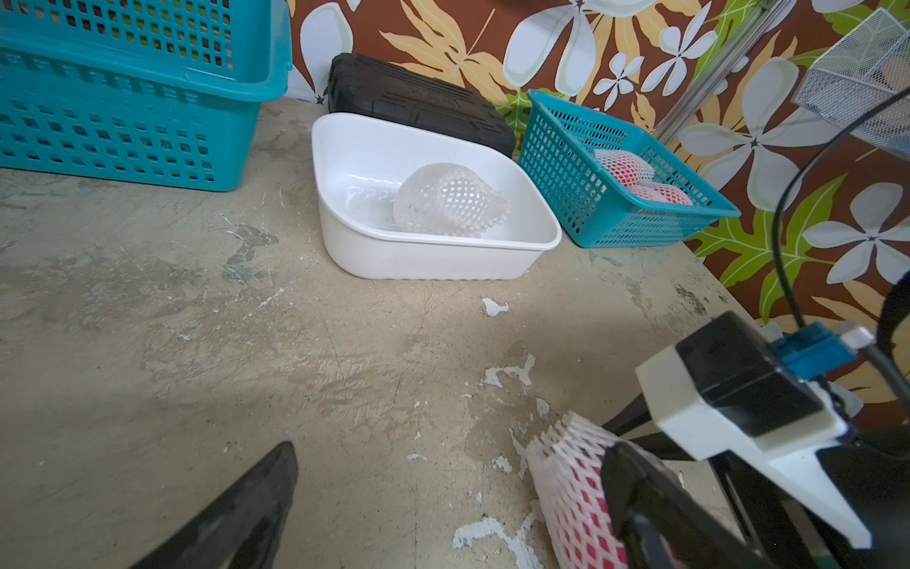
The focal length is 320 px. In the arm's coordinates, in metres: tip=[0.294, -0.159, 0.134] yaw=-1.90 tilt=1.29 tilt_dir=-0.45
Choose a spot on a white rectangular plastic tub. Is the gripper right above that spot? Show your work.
White rectangular plastic tub: at (368, 152)
Where the gripper would land: (367, 537)
Gap right in the picture ~ -0.066 m
Gap up in the picture ~ 0.301 m
Picture right, in the arm's axes = (cos(yaw), sin(yaw)) = (cos(-1.90), sin(-1.90)) = (-0.323, -0.946)
Picture up, in the arm's axes = (-sin(yaw), cos(yaw)) = (0.946, -0.323)
Move = gap right * picture right + gap up * picture up = -0.066 * (-0.323, -0.946) + 0.301 * (0.946, -0.323) = (0.306, -0.035) m
Target = tip + move = (0.294, -0.159) + (0.306, -0.035) = (0.600, -0.194) m
Length of the move = sqrt(0.306**2 + (-0.035)**2) = 0.308 m
Lined up (within 0.02 m)? 0.308 >= 0.02, so no
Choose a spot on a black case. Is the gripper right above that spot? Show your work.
Black case: at (374, 87)
Where the gripper would land: (367, 537)
Gap right in the picture ~ -0.080 m (measured in the arm's xy plane; from this camera angle, the point appears right of the landing spot)
Gap up in the picture ~ 0.377 m
Picture right, in the arm's axes = (cos(yaw), sin(yaw)) = (cos(-1.90), sin(-1.90)) = (-0.323, -0.946)
Picture up, in the arm's axes = (-sin(yaw), cos(yaw)) = (0.946, -0.323)
Move = gap right * picture right + gap up * picture up = -0.080 * (-0.323, -0.946) + 0.377 * (0.946, -0.323) = (0.382, -0.046) m
Target = tip + move = (0.294, -0.159) + (0.382, -0.046) = (0.676, -0.205) m
Length of the move = sqrt(0.382**2 + (-0.046)**2) = 0.385 m
Lined up (within 0.02 m)? 0.385 >= 0.02, so no
